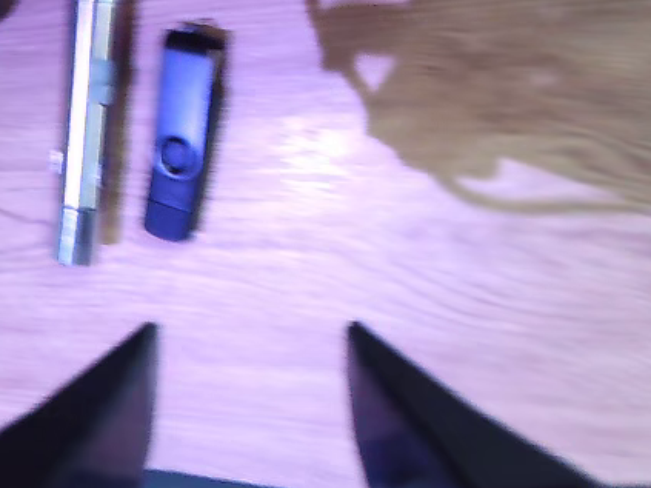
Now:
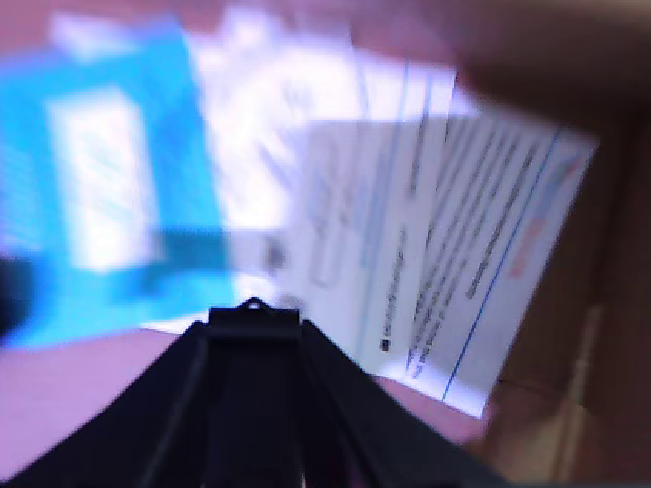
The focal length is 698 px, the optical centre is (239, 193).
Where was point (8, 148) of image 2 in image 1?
out of view
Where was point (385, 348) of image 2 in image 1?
out of view
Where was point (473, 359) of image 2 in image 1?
out of view
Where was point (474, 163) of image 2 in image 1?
out of view
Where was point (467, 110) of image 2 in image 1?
out of view
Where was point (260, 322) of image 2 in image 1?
moved
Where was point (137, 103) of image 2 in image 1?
out of view
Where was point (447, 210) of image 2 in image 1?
out of view
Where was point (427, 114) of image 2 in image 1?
out of view
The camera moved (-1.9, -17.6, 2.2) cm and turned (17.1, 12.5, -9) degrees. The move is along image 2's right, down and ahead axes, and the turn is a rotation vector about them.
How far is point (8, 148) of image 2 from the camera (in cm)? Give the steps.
In image 1: out of view, so can't triangulate
Depth: about 21.0 cm
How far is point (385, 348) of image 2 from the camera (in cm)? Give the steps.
In image 1: out of view, so can't triangulate
Depth: about 19.4 cm
